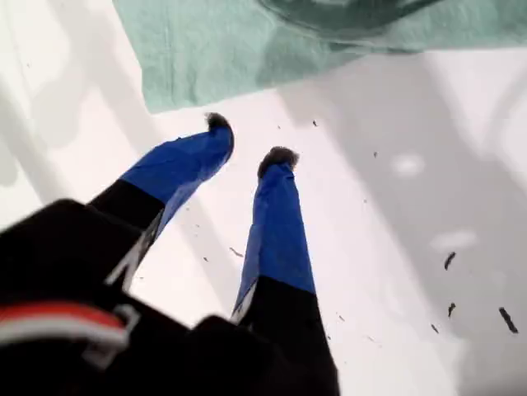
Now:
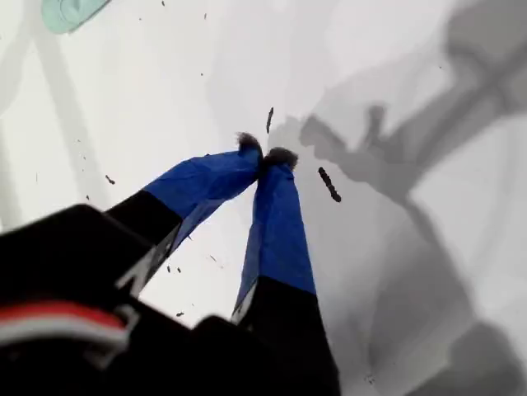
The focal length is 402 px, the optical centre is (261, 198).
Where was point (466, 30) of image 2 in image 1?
out of view
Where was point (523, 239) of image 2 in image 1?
out of view
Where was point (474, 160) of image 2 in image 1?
out of view
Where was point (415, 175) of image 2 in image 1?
out of view
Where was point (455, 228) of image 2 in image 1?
out of view
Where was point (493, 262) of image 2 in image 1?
out of view
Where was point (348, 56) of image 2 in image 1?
out of view
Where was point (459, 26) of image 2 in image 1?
out of view
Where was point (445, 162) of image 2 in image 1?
out of view
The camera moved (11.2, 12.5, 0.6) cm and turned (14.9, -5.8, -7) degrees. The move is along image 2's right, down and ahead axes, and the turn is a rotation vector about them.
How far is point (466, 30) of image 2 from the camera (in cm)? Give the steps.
Match in image 1: out of view, so can't triangulate
Depth: about 12.8 cm
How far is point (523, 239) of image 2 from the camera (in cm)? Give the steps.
Match in image 1: out of view, so can't triangulate
Depth: about 13.3 cm
